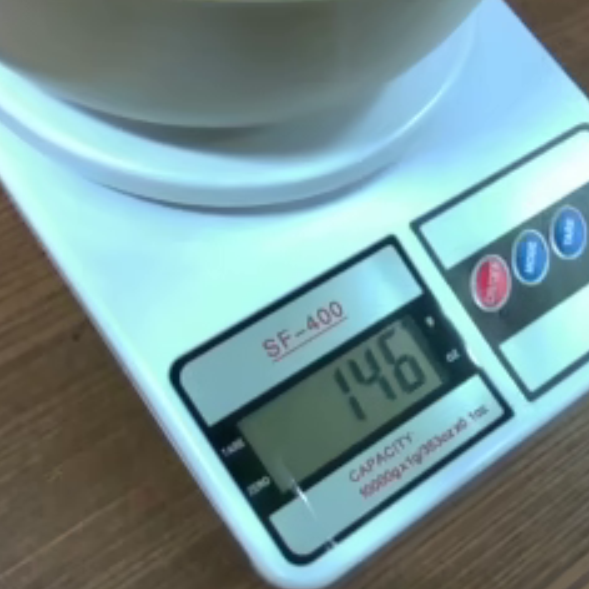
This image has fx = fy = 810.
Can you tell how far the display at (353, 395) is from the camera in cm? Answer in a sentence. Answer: The display at (353, 395) has a depth from the camera of 19.7 centimeters.
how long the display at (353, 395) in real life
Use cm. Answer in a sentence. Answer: The true length of the display at (353, 395), not its pixel size, is 4.9 centimeters.
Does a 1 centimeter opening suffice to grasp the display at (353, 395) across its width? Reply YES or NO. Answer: NO
